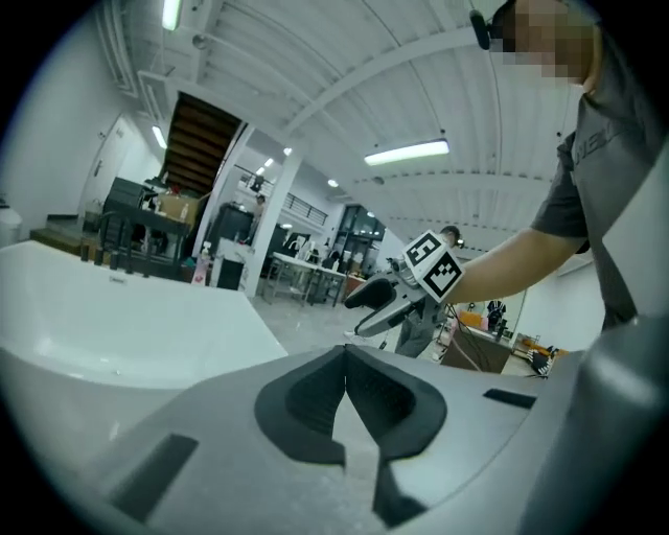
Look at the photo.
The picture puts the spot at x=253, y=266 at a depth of 2.35 m.
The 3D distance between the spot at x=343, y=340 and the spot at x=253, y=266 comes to 1.78 m.
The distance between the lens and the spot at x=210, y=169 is 2.56 m.
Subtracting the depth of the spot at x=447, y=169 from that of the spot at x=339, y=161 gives 0.87 m.
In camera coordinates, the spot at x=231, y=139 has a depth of 2.16 m.
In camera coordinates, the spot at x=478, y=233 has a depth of 3.38 m.
